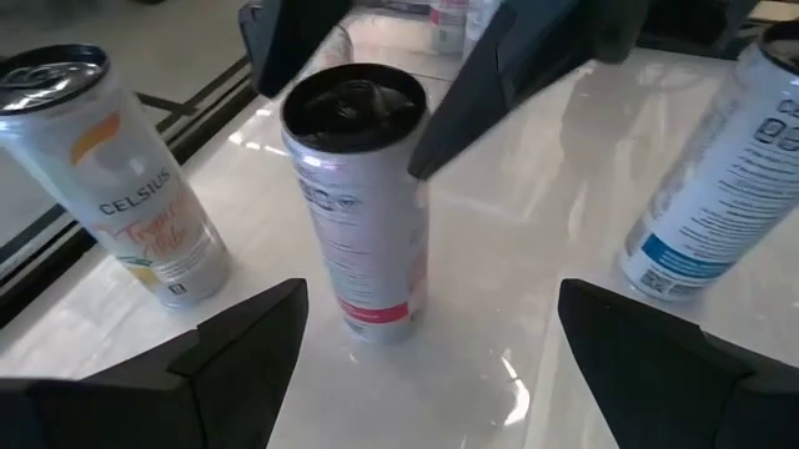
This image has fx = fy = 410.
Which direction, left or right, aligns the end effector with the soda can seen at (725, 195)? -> right
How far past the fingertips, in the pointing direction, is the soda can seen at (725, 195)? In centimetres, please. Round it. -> about 9 cm
